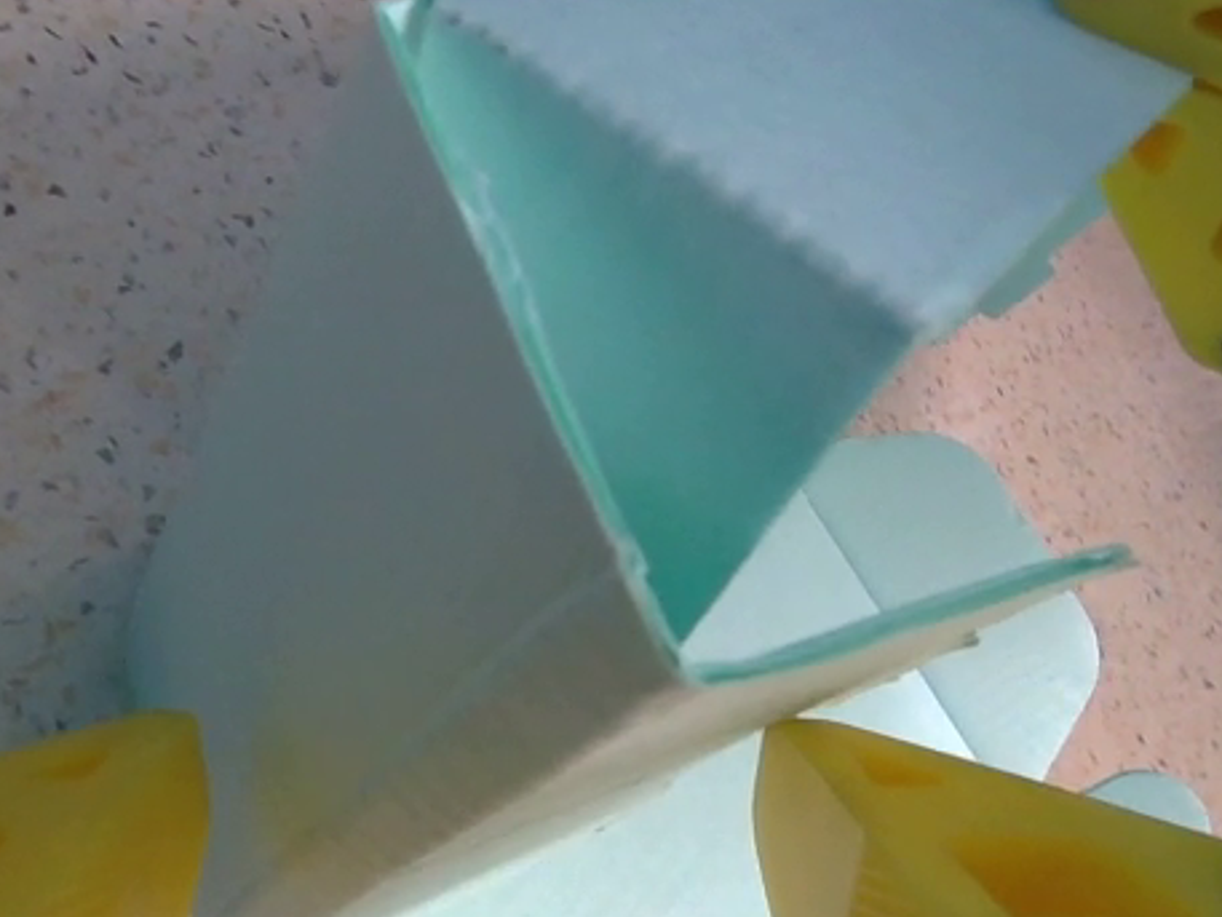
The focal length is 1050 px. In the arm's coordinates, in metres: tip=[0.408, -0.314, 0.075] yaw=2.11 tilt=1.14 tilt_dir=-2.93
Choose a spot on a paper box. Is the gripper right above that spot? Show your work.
Paper box: pixel (413, 549)
Going straight down, the gripper lands at: (219, 848)
Error right in the picture ≈ -0.021 m (as if seen from straight overhead; perspective puts the point's pixel right of the landing spot)
Error up in the picture ≈ 0.008 m
Picture right, in the arm's axes = (cos(yaw), sin(yaw)) = (cos(2.11), sin(2.11)) = (-0.513, 0.858)
Picture up, in the arm's axes = (-sin(yaw), cos(yaw)) = (-0.858, -0.513)
Move = error right * picture right + error up * picture up = -0.021 * (-0.513, 0.858) + 0.008 * (-0.858, -0.513) = (0.004, -0.022) m
Goal = tip + move = (0.408, -0.314) + (0.004, -0.022) = (0.412, -0.336) m
Distance to move = sqrt(0.004^2 + (-0.022)^2) = 0.022 m
Lined up (within 0.02 m)? 0.022 >= 0.02, so no
